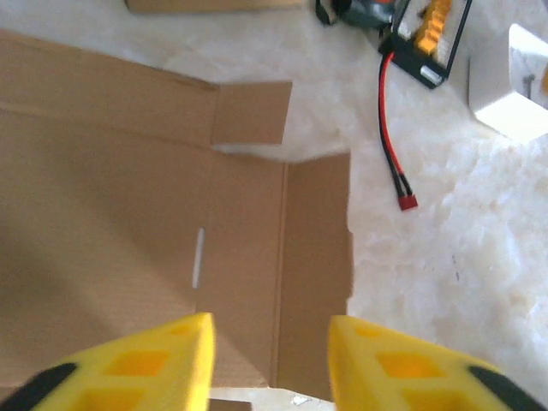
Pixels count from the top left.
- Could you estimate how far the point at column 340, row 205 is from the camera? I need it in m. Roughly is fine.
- Roughly 0.20 m from the viewpoint.
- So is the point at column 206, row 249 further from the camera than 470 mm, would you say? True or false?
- False
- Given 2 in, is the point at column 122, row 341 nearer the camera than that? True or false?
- False
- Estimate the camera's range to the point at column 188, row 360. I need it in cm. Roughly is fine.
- 7 cm.
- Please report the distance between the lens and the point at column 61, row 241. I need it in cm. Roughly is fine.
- 19 cm or so.
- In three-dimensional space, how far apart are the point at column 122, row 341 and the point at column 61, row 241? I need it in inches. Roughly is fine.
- Straight line: 6 in.
